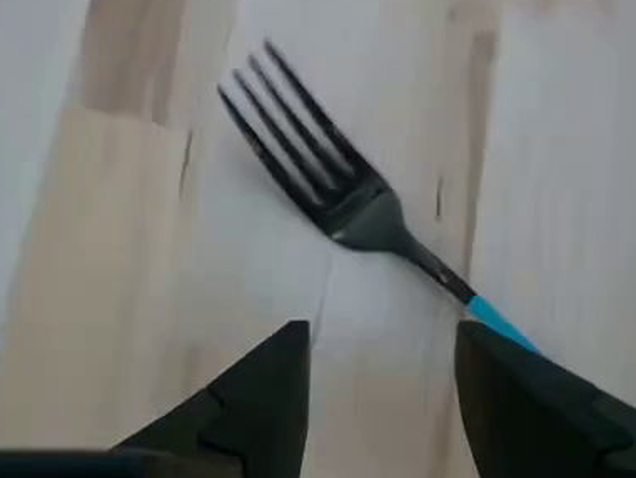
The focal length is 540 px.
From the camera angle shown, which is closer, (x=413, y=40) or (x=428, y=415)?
(x=428, y=415)

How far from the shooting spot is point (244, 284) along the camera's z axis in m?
0.161

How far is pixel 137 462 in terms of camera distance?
0.035 meters

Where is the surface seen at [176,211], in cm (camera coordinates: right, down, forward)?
(-4.2, -0.8, 16.3)

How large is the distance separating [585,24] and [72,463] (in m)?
0.216

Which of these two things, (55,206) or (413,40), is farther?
(413,40)

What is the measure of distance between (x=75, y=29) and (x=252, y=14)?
5.5 centimetres

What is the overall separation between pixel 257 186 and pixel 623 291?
12.5 centimetres

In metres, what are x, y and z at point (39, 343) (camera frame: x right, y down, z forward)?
(-0.077, 0.029, 0.151)

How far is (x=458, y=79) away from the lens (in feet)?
0.601

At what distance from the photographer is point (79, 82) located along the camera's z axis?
167 millimetres

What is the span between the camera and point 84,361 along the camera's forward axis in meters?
0.152

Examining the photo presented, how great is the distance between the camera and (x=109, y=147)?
0.164m

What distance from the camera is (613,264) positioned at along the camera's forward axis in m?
0.177

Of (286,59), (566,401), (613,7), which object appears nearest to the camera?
(566,401)

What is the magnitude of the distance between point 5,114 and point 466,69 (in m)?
0.146

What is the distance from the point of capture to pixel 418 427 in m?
0.160

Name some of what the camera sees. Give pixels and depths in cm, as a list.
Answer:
- teal-handled fork [343,199]: 16.7 cm
